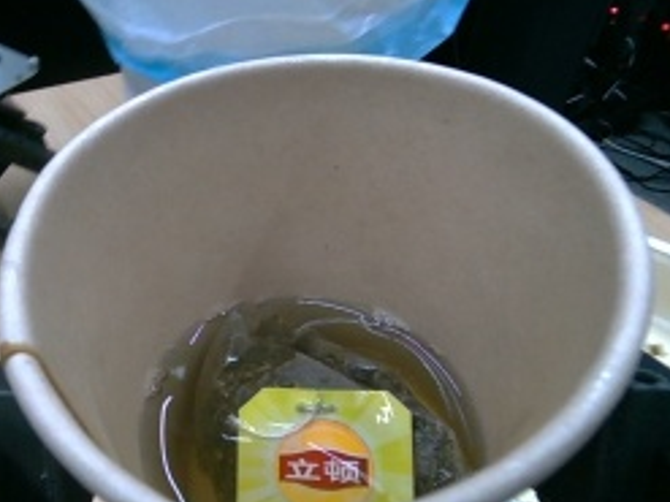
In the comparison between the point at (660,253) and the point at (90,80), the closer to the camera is the point at (660,253).
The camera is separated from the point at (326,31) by 12 in.
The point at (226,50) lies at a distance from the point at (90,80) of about 14 in.
